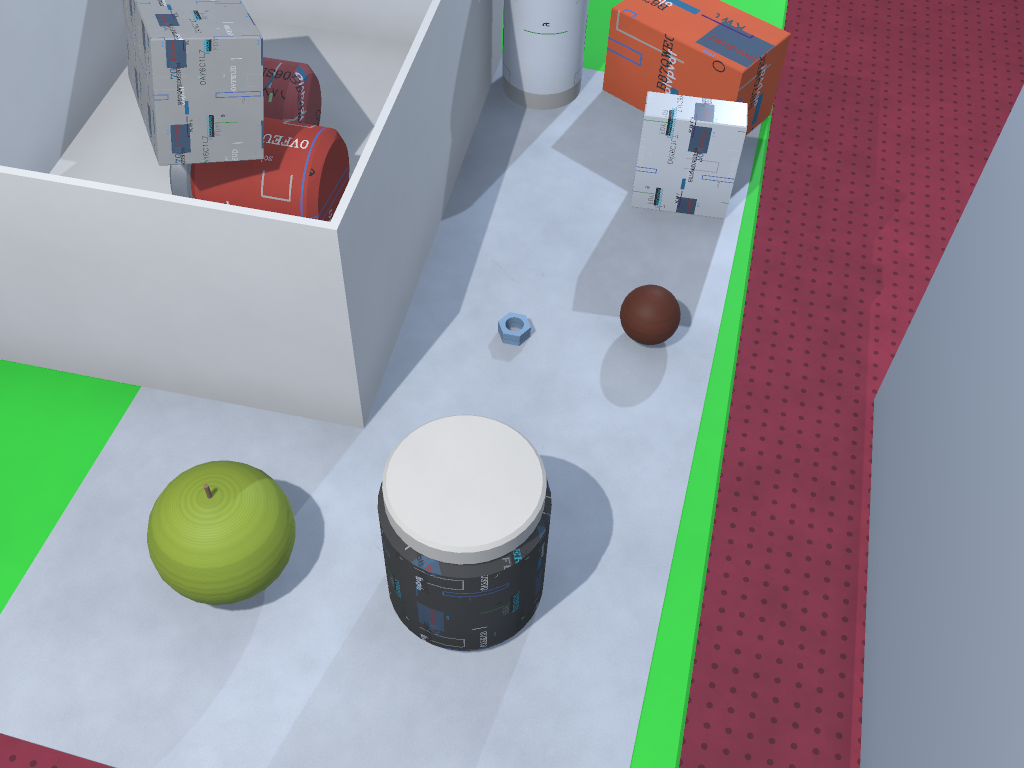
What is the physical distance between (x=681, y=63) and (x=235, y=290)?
0.406 m

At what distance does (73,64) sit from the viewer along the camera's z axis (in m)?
0.816

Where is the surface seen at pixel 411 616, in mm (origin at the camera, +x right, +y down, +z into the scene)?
(-53, 122, 571)

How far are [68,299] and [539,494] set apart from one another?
0.313 meters

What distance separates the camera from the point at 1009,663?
32.57 inches

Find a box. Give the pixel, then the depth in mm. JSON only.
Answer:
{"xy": [688, 154], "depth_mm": 763}

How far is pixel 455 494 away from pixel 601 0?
2.018ft

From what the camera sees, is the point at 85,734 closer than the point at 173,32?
Yes

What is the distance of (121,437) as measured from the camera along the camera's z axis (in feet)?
2.193

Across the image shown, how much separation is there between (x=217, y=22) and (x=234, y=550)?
1.039 ft

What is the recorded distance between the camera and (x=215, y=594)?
0.563 meters

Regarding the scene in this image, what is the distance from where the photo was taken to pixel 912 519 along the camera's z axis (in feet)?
3.894

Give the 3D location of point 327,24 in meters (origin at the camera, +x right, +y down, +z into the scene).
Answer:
(-0.158, -0.307, 0.927)

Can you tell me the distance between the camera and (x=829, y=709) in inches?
48.61

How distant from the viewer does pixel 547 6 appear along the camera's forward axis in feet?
2.637

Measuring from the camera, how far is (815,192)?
1.777 metres

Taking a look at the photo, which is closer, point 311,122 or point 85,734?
point 85,734

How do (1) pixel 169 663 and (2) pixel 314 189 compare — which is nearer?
(1) pixel 169 663
